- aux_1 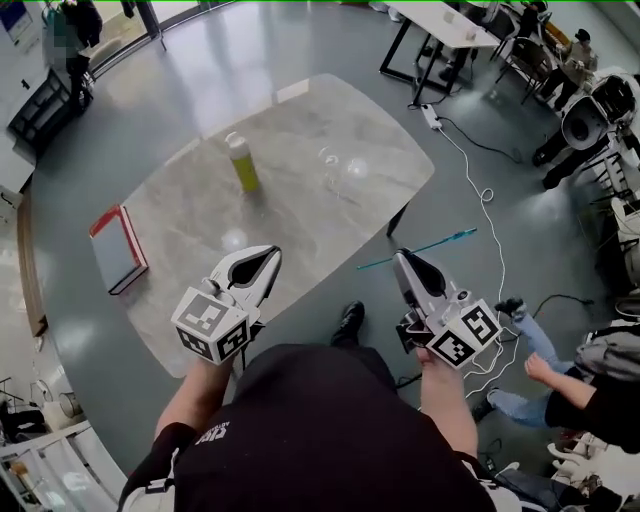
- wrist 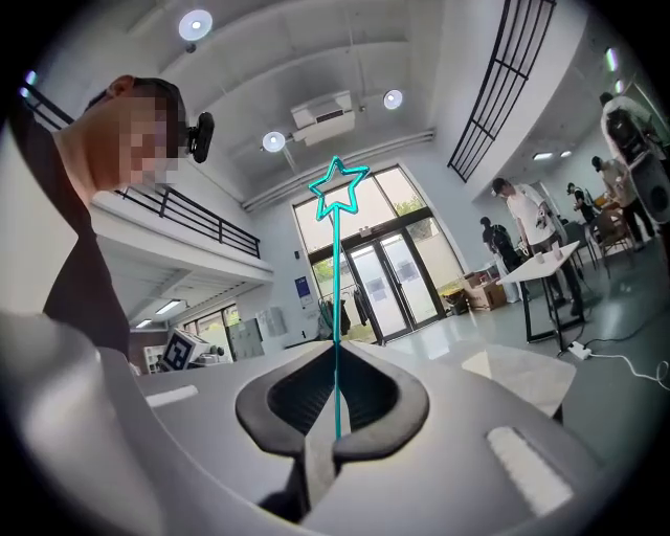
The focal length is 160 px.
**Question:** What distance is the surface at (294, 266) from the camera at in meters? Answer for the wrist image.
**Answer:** 3.80

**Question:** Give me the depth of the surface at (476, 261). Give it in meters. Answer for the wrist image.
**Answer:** 2.98

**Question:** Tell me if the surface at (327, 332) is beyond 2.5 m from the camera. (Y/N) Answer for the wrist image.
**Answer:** Y

